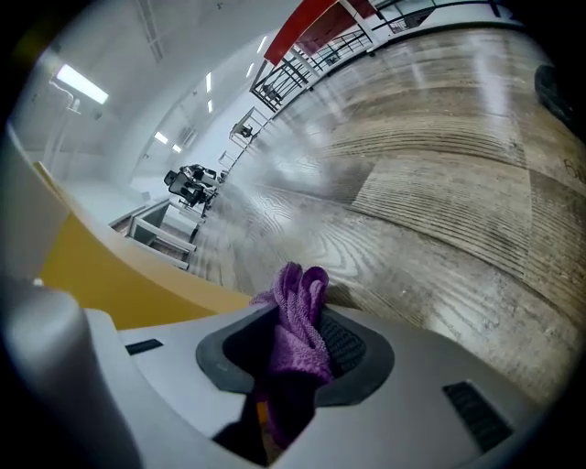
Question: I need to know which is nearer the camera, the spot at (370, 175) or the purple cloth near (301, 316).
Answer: The purple cloth near (301, 316) is nearer.

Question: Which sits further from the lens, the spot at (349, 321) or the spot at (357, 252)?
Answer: The spot at (357, 252) is further.

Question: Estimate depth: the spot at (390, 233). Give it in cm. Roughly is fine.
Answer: 11 cm, roughly.

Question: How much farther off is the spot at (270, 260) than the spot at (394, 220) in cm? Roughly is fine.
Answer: Looks like 11 cm.

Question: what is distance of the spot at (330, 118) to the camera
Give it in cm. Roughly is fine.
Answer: Roughly 33 cm.

